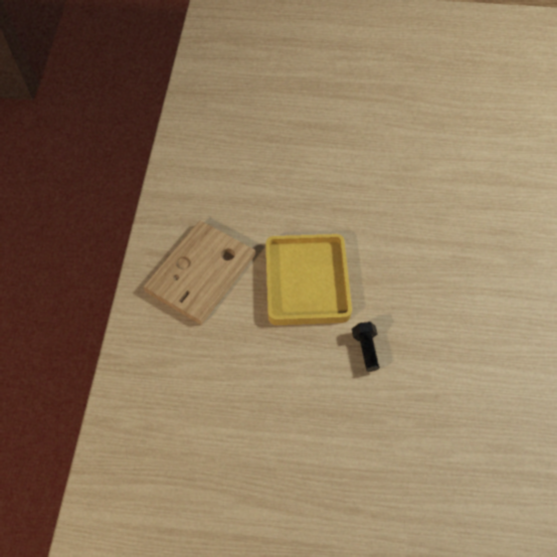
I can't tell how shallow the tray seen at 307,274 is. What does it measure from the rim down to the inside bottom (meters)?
0.012 meters
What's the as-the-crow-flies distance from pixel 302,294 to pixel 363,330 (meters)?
0.089 meters
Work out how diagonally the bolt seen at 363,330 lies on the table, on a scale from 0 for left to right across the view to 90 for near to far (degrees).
82 degrees
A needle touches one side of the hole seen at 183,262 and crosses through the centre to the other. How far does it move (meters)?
0.018 meters
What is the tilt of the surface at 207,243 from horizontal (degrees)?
0 degrees
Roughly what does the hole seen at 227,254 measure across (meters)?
0.018 meters
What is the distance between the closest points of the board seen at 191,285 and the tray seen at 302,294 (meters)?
0.014 meters
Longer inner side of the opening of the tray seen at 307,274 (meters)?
0.106 meters
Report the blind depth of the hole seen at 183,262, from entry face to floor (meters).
0.003 meters
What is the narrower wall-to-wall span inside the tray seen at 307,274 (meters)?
0.088 meters
